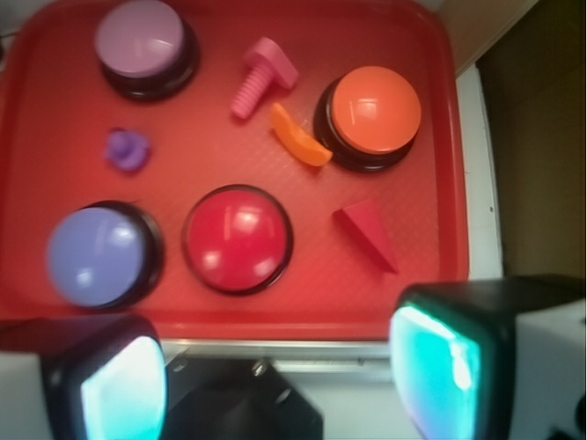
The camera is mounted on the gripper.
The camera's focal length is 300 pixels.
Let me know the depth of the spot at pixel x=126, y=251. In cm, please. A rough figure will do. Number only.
22

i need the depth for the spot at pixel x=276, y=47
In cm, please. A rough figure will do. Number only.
22

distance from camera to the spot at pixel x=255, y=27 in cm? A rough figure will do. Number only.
27

